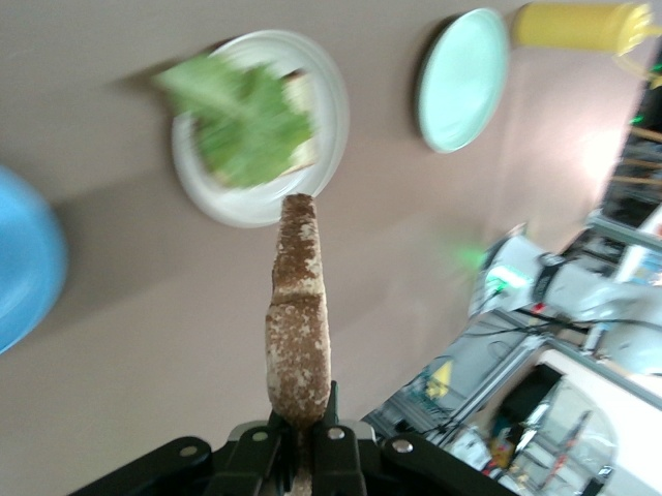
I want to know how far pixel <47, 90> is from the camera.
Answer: 306 mm
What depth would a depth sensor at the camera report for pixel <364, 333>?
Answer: 768 mm
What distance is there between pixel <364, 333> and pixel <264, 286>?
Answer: 292 mm
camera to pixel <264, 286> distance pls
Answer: 544 mm
